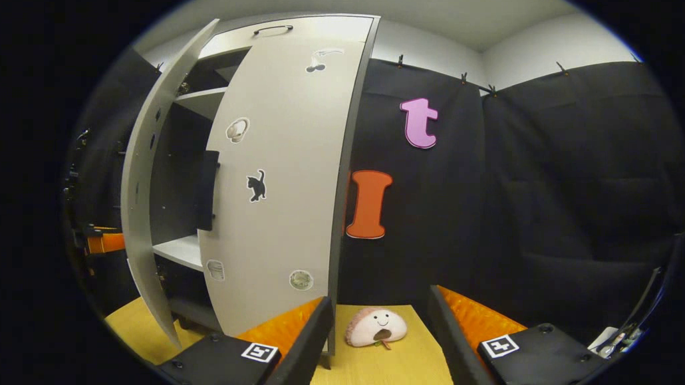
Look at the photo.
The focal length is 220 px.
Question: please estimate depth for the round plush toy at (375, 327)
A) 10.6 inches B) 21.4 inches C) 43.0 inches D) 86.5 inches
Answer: B

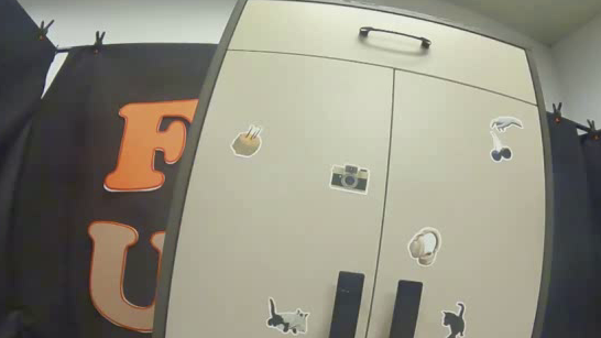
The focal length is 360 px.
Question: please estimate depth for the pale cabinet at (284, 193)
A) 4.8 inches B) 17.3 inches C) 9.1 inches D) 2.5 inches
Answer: B

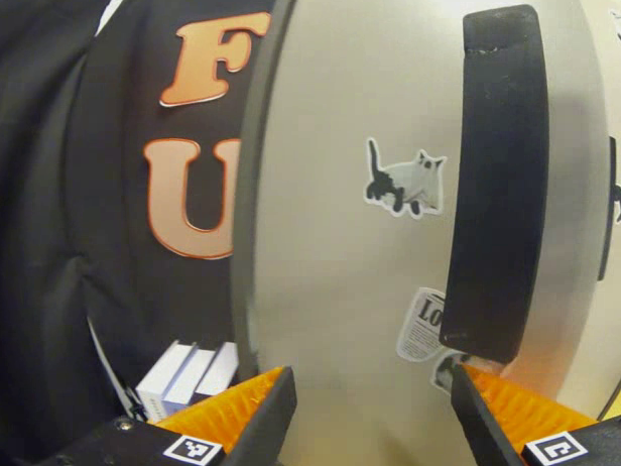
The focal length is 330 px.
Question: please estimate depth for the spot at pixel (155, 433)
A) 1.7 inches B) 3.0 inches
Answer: B

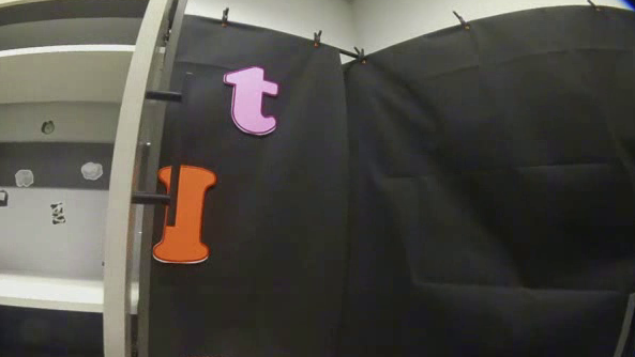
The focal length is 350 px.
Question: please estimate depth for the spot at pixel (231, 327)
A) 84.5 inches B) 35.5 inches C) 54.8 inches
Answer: B

